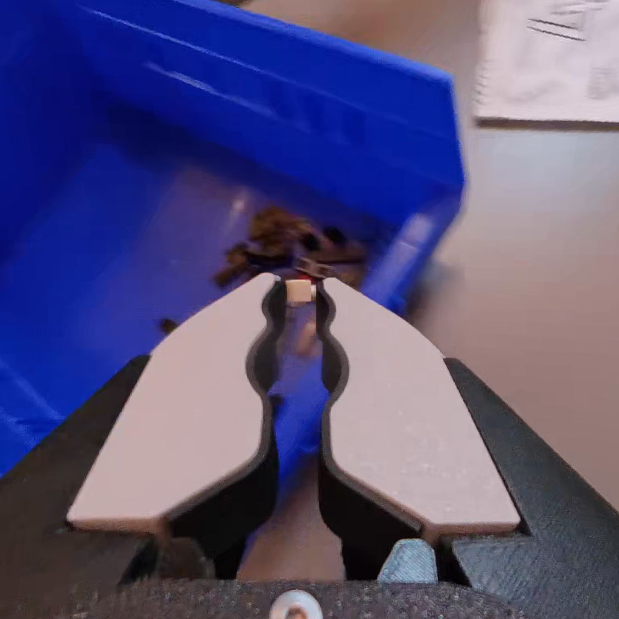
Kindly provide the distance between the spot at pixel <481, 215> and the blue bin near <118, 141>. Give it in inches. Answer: 10.4 inches
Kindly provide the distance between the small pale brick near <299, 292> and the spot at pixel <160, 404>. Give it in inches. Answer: 2.8 inches
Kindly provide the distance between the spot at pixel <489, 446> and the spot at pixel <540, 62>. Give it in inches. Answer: 11.0 inches
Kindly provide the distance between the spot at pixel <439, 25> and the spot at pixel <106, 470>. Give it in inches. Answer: 13.3 inches
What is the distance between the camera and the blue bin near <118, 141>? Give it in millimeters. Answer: 334 millimeters
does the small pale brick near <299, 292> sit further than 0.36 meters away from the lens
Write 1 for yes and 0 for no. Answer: 0
